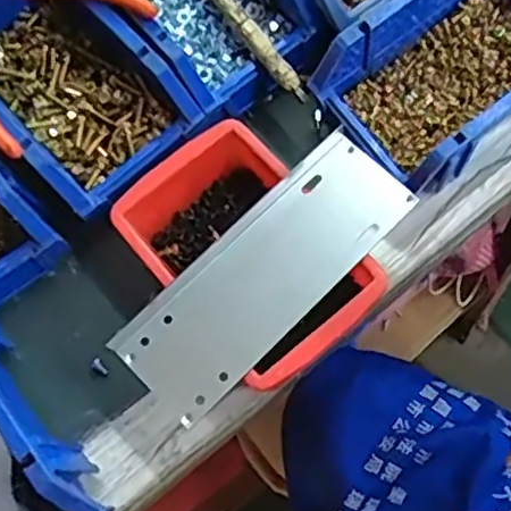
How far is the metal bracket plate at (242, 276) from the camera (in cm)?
40.6
